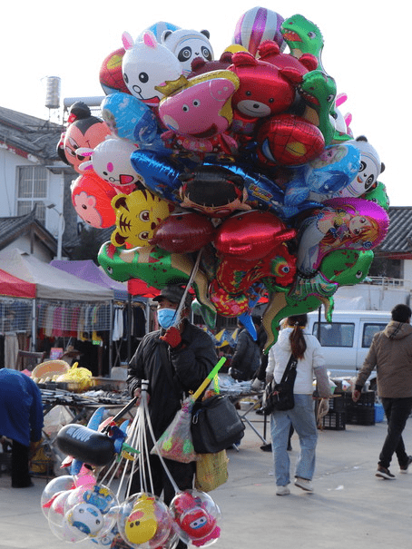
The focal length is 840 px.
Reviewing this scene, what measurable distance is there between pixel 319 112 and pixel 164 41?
120 centimetres

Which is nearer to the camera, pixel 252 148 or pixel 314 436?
pixel 252 148

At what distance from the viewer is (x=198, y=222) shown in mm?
5648

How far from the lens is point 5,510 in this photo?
7840 mm

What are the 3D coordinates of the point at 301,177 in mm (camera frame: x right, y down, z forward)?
(640, -649, 5655)

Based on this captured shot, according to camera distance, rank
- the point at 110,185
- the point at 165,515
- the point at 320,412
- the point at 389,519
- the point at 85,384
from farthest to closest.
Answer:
the point at 320,412 > the point at 85,384 > the point at 389,519 > the point at 110,185 > the point at 165,515

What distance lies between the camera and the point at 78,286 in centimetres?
1825

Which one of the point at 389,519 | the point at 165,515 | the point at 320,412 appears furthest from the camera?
the point at 320,412

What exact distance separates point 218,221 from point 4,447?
5121 millimetres

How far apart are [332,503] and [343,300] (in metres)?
13.9

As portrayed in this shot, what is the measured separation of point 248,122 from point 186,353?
1.61 m

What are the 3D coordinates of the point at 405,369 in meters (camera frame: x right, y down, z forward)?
(2.32, 1.11, 9.85)

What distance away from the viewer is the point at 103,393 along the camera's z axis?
1068 centimetres

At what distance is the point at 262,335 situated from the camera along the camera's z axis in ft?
34.5

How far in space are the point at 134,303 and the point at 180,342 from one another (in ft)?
48.7

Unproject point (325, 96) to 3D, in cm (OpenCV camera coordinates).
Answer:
(77, -114, 545)

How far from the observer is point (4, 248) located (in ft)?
69.2

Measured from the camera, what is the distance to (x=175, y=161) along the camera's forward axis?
18.4 feet

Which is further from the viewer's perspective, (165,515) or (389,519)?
(389,519)

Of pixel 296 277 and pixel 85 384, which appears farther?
pixel 85 384

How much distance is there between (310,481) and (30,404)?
3.15 metres

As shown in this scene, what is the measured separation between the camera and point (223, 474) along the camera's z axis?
5957 millimetres

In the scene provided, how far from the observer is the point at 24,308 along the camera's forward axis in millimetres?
17363
